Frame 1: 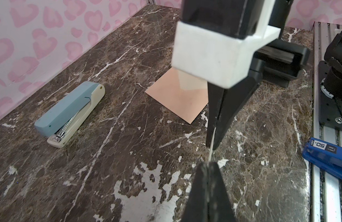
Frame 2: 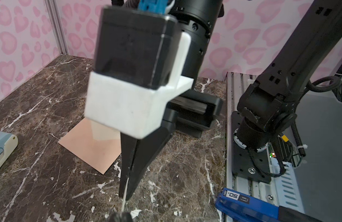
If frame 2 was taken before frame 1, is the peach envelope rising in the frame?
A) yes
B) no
A
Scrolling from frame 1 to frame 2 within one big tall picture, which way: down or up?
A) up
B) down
A
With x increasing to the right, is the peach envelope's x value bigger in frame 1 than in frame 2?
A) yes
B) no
A
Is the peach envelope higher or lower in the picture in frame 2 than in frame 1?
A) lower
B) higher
A
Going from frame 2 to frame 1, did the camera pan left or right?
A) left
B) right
A
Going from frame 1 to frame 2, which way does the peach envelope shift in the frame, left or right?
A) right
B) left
B
